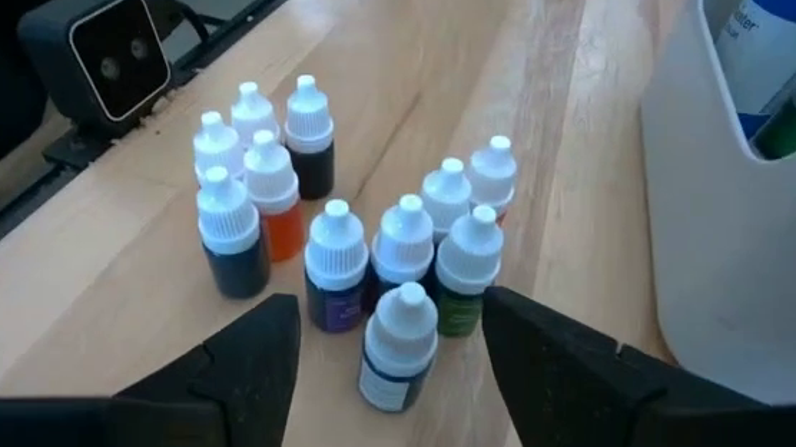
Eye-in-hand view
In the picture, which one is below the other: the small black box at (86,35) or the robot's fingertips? The robot's fingertips appear below the small black box at (86,35) in the picture.
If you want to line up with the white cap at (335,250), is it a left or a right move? That's left.
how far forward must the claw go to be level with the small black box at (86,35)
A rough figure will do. Close to 4 inches.
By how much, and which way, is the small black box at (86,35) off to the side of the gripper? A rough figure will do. My estimate is 4 inches to the left.
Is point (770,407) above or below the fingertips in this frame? In the frame, point (770,407) is below the fingertips.
